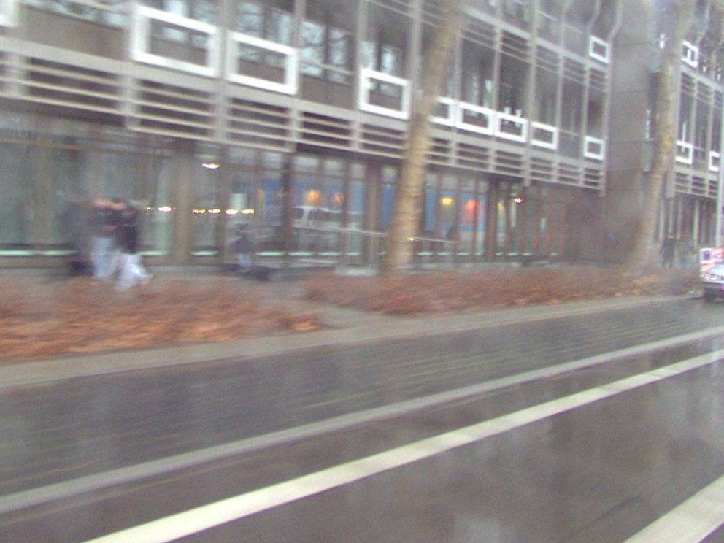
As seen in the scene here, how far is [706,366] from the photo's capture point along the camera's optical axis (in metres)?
9.97

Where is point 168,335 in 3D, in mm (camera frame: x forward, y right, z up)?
(8327, -2274, -734)

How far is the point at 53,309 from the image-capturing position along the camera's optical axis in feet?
27.7

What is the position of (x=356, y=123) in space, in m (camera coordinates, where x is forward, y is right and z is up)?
(19.92, -0.18, 3.88)

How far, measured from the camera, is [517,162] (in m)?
27.2

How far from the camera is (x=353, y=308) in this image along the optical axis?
12.5 metres

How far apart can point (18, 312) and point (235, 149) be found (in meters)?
10.9

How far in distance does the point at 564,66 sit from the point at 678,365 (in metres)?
21.9

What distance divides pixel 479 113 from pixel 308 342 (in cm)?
1983

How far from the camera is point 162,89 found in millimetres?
14602

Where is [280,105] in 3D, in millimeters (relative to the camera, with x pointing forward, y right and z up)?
(18333, -2090, 4083)

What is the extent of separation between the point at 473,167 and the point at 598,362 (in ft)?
58.3

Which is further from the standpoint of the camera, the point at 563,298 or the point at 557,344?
the point at 563,298

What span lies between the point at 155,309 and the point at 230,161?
42.1ft

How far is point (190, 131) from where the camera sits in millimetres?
15483

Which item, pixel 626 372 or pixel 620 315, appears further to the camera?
pixel 620 315

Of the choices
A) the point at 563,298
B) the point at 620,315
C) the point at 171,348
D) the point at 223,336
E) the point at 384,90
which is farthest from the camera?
the point at 384,90

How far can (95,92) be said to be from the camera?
1328 cm

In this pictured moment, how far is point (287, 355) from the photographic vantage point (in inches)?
331

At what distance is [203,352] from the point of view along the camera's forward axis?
795 cm

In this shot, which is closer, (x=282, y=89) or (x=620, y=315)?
(x=620, y=315)

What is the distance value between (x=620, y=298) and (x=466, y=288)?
4.93 metres

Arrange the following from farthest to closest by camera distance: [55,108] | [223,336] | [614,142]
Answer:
1. [614,142]
2. [55,108]
3. [223,336]
